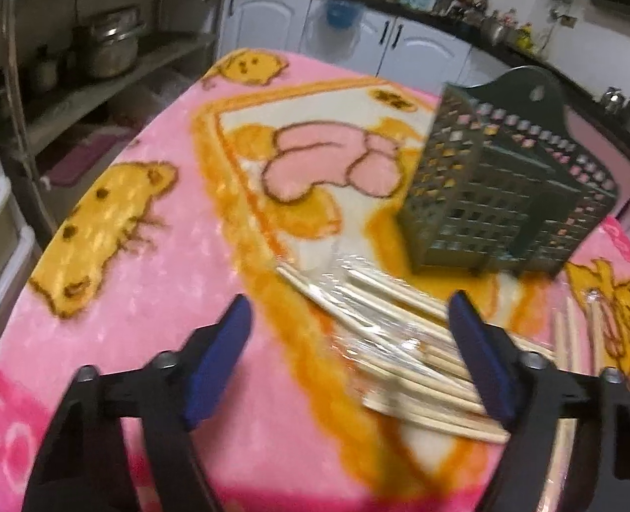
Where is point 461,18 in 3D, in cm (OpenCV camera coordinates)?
(85.0, -140.9, 126.1)

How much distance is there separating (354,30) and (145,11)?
3.453 ft

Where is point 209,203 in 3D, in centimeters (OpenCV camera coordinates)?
(-8.1, -3.9, 22.2)

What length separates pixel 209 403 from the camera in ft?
0.254

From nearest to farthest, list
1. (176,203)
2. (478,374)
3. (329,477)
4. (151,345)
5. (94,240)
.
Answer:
1. (478,374)
2. (329,477)
3. (151,345)
4. (94,240)
5. (176,203)

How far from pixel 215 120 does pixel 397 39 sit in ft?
4.270

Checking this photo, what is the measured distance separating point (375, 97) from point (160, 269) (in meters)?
0.427

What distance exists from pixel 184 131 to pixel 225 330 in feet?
0.852

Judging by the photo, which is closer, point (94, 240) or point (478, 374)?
point (478, 374)

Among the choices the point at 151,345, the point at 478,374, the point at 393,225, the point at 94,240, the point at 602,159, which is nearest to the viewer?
the point at 478,374

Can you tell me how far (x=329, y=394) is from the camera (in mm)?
149

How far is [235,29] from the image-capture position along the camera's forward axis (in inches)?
45.47

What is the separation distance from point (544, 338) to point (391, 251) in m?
0.152

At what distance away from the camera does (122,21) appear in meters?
0.535

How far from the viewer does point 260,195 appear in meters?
0.238

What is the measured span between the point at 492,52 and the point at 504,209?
128.5 centimetres

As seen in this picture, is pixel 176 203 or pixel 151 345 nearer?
pixel 151 345

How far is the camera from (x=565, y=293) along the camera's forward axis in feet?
0.754

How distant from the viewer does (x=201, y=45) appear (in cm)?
103.0

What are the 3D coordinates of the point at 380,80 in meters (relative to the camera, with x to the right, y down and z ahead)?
(0.127, -0.355, 0.536)

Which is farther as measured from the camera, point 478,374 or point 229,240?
point 229,240

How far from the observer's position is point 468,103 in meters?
0.147

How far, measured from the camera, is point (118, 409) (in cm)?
6.4
